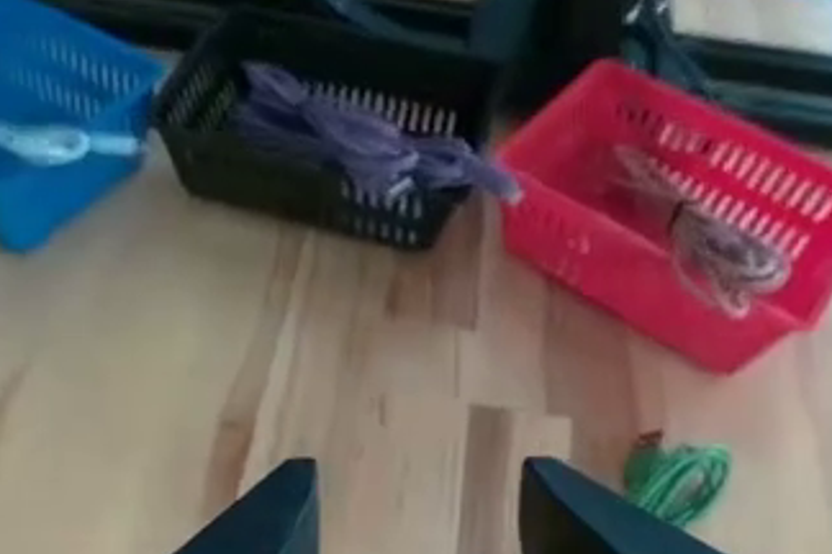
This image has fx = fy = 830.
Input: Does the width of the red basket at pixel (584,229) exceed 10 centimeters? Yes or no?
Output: Yes.
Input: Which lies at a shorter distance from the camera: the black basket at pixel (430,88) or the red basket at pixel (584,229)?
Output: The red basket.
